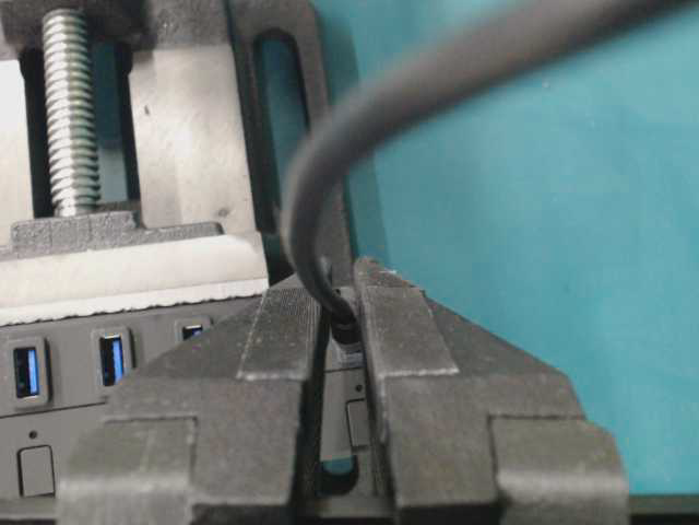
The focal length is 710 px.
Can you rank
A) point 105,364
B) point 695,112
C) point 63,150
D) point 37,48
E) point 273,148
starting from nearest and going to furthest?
1. point 105,364
2. point 63,150
3. point 37,48
4. point 273,148
5. point 695,112

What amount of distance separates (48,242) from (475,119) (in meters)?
0.16

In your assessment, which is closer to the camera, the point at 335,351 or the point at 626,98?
the point at 335,351

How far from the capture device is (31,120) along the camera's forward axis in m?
0.22

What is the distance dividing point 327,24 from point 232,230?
9.7cm

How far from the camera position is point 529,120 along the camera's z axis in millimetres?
268

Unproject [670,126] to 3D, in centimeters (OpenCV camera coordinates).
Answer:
(12.6, -5.6, 27.4)

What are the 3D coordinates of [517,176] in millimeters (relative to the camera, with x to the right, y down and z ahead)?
(64, -35, 264)

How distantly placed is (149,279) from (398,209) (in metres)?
0.10

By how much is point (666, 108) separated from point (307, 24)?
14.2 cm

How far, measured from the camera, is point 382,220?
254 millimetres

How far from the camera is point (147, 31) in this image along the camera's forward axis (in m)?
0.23

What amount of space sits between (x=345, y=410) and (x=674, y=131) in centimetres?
17.8

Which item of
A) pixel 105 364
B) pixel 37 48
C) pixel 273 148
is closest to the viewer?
pixel 105 364

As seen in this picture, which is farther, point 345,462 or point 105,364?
point 345,462

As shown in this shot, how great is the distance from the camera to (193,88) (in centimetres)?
22.4

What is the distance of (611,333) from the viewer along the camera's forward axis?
0.26 metres

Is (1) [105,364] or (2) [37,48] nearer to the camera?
(1) [105,364]

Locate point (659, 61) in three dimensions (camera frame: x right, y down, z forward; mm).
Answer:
(124, -82, 279)

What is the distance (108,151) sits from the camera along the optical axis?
0.798 feet

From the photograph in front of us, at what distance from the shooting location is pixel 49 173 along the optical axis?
0.20 meters

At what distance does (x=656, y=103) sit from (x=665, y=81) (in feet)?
0.03

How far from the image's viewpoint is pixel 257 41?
0.25 metres
